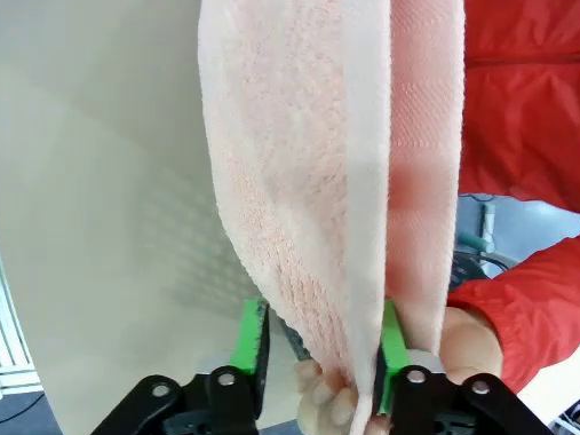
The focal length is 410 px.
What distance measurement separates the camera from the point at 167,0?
0.438 m

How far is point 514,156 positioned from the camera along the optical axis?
0.446 m

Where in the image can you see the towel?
[303,108]

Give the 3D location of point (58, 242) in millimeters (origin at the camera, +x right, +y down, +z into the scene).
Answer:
(-286, 30, 456)

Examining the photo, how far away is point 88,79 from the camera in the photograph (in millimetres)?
428

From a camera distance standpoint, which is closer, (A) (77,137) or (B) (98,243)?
(A) (77,137)

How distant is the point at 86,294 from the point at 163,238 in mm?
127

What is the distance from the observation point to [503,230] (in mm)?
2154

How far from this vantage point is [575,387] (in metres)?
1.140

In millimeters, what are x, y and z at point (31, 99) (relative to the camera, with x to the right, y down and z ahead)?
(-306, -139, 407)

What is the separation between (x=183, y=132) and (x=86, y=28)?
0.179 meters

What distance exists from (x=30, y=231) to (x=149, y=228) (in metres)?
0.155

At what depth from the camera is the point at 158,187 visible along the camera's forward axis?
0.489 meters

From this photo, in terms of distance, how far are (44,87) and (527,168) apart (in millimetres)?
586

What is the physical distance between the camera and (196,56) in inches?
18.46

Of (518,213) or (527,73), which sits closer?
(527,73)

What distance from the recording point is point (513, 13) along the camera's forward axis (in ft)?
1.289

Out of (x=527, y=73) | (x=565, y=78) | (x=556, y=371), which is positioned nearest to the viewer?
(x=565, y=78)
